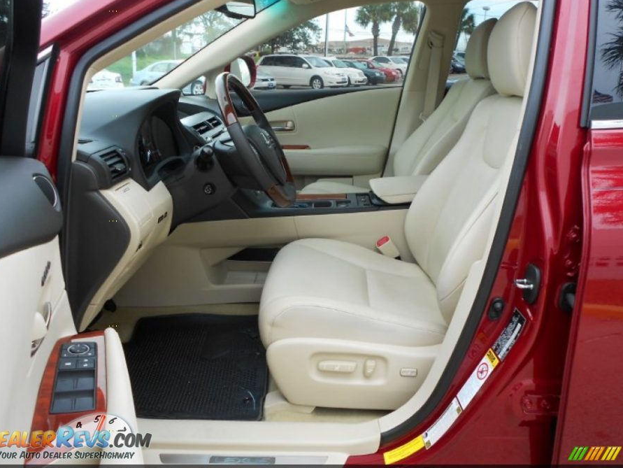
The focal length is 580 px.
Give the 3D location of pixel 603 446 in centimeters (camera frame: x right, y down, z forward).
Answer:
(56, 41, 113)

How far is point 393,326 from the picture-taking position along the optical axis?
1538mm

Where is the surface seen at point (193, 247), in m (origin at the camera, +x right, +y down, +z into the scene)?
(-0.48, 0.06, 2.38)

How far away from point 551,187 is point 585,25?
307mm

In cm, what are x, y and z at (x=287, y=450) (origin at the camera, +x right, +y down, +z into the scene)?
(-6, 51, 137)

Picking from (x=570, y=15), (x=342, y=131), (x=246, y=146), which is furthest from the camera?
(x=342, y=131)

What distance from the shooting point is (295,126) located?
362 centimetres

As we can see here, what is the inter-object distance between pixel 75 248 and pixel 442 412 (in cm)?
98

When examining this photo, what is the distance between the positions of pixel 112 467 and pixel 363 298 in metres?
0.96

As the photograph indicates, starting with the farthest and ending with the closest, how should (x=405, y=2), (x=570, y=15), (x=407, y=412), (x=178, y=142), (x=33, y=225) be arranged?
(x=405, y=2)
(x=178, y=142)
(x=407, y=412)
(x=570, y=15)
(x=33, y=225)

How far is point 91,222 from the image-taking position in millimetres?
1531

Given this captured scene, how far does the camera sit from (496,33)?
159 centimetres

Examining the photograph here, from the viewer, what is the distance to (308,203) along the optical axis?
2464mm

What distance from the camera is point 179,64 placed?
2.75 metres

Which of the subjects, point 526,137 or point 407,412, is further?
point 407,412

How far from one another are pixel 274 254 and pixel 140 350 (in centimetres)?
72

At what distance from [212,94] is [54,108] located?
1754mm

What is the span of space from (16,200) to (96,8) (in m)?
0.56

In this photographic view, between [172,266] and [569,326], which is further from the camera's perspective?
[172,266]

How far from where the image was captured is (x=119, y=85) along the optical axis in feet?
7.68

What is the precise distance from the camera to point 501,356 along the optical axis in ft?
3.90

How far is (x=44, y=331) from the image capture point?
36.4 inches
